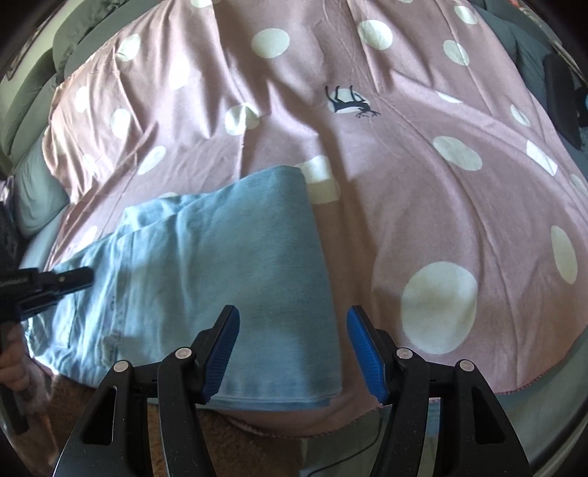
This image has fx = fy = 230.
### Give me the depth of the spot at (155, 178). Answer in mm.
299 millimetres

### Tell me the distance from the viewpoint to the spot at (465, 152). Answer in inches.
7.7 inches

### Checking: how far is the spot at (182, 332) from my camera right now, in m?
0.152 metres

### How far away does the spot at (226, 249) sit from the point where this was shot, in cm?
16.9 centimetres

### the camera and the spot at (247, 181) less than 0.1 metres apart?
No

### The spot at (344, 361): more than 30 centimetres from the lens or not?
No

